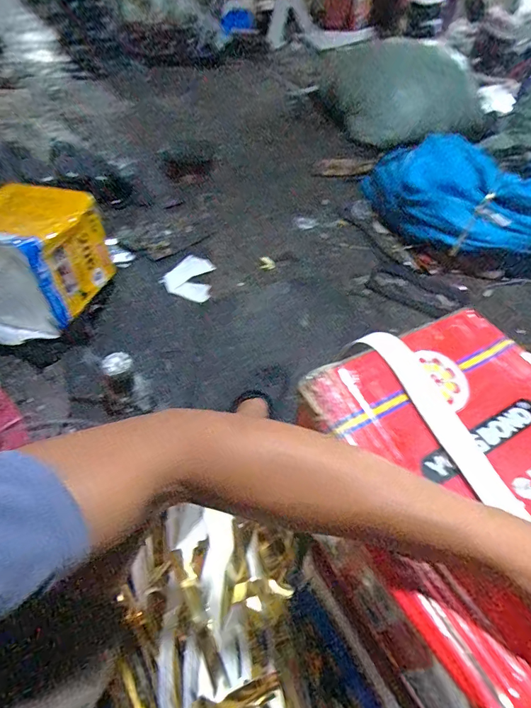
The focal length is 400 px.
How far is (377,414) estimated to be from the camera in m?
0.362

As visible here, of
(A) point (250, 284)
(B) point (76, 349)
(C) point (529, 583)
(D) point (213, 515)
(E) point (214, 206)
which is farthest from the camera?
(E) point (214, 206)

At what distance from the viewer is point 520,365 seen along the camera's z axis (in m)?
0.404

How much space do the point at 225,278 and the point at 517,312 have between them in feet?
2.766

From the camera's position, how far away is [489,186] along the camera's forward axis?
107.4 cm

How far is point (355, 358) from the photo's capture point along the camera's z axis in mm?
384

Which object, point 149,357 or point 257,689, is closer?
point 257,689

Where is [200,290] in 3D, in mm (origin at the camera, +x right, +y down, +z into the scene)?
(-179, -173, 1079)

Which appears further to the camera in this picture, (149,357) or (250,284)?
(250,284)

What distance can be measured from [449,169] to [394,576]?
1.174 meters

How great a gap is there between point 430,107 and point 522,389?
157.2cm

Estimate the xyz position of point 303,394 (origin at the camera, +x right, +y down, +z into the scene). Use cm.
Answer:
(3.5, 3.8, 36.6)

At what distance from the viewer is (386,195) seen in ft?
4.090

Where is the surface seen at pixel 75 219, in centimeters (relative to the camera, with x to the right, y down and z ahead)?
(-41.5, -29.5, 86.3)

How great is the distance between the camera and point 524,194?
1.017 meters

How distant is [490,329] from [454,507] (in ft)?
0.826

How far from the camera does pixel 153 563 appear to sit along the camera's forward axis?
2.072 ft

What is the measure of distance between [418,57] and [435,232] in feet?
3.165

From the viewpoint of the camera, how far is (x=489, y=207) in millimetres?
1052

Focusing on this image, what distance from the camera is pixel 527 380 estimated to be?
0.395 meters

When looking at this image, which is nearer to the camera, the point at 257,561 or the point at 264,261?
the point at 257,561

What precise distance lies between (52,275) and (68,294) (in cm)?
6.3

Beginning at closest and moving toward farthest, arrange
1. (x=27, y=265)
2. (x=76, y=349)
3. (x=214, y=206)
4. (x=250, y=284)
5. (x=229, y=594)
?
(x=229, y=594) → (x=27, y=265) → (x=76, y=349) → (x=250, y=284) → (x=214, y=206)
